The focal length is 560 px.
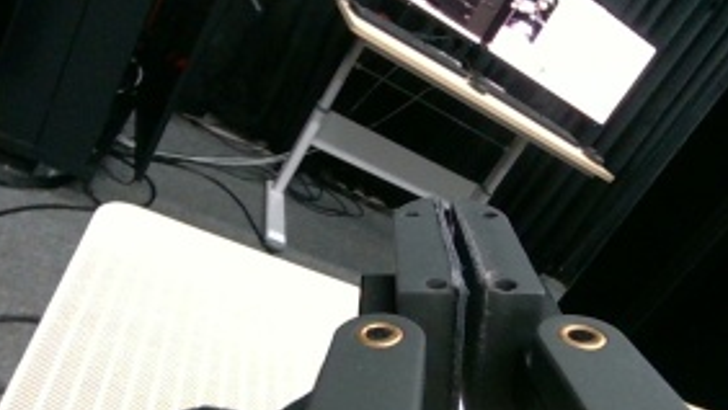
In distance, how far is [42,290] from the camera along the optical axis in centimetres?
124.0

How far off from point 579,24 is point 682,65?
79.9 centimetres

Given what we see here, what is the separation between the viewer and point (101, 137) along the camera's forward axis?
5.198ft

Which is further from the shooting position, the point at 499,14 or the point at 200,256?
the point at 499,14

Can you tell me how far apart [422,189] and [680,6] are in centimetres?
137.5

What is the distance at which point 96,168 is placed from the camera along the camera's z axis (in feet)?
5.307

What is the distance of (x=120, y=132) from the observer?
73.65 inches

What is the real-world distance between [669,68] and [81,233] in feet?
7.889

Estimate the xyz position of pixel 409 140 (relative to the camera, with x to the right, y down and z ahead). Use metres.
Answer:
(0.192, -0.270, 2.344)

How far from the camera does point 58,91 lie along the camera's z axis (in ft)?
4.578

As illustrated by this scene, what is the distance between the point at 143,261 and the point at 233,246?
0.087 metres

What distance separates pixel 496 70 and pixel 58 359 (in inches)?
84.17

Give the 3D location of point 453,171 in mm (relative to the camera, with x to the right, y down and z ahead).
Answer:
(388, -145, 2413)

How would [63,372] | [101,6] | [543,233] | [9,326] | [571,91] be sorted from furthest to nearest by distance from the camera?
1. [543,233]
2. [571,91]
3. [101,6]
4. [9,326]
5. [63,372]

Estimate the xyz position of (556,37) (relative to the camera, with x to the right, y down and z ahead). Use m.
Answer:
(0.698, -0.608, 1.991)

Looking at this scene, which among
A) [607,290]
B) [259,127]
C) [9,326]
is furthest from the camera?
[259,127]

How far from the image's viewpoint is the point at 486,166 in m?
2.417

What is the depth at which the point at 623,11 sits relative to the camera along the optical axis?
2.304m

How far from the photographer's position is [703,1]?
2330 millimetres

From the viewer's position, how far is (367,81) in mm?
2218

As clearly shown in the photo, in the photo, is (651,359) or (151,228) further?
(651,359)

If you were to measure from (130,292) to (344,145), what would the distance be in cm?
177.1
